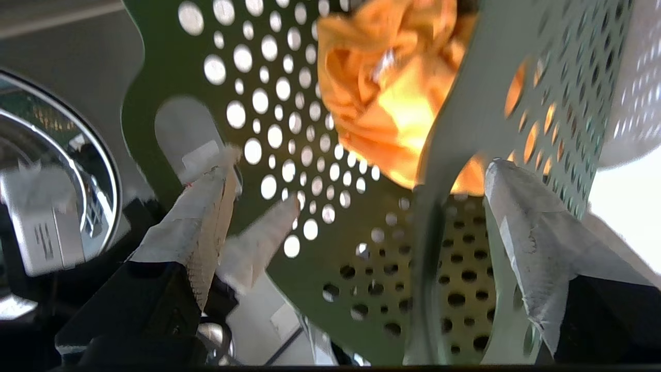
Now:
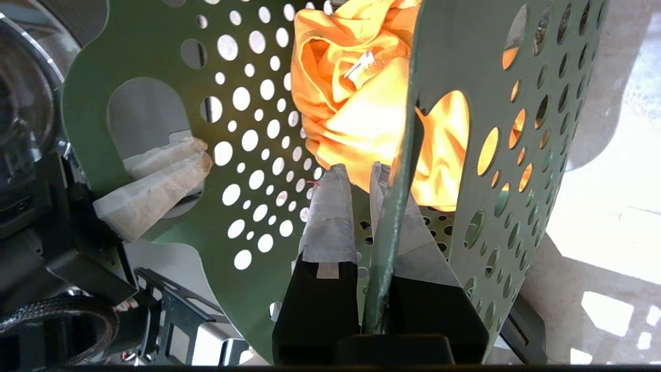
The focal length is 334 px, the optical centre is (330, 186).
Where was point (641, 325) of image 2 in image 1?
out of view
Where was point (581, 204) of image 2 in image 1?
out of view
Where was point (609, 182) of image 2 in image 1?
out of view
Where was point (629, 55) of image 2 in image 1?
out of view
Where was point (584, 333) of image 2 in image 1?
out of view
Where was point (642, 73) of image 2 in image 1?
out of view
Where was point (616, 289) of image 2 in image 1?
out of view
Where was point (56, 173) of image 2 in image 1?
moved
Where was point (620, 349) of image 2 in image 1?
out of view
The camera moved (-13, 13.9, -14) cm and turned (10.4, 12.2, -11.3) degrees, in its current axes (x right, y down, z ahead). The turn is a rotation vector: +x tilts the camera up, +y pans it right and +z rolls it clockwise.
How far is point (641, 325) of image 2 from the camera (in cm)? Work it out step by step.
In image 1: out of view, so can't triangulate
Depth by eye ≈ 52.5 cm
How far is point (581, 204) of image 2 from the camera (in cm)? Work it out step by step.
In image 1: out of view, so can't triangulate
Depth by eye ≈ 53.3 cm
